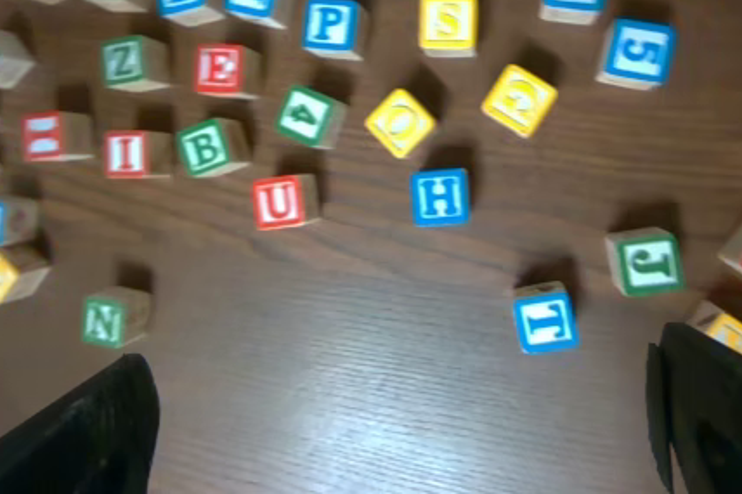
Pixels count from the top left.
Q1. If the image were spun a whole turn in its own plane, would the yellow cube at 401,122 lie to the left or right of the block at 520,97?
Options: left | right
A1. left

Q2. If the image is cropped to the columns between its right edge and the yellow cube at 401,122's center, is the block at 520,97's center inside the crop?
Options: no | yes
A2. yes

